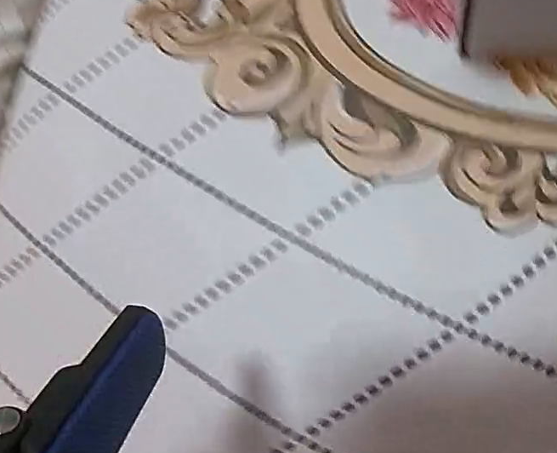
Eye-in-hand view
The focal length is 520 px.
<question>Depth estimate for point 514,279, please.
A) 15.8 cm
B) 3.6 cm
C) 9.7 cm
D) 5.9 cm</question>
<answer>A</answer>
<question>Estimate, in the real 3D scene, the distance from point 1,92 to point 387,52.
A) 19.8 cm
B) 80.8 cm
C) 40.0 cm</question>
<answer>A</answer>
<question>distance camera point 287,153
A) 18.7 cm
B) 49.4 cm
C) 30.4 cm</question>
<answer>A</answer>
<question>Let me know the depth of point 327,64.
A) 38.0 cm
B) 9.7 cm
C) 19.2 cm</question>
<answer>C</answer>
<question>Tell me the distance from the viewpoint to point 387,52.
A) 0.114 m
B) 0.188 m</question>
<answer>B</answer>
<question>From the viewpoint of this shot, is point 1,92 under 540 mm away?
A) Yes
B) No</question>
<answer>A</answer>
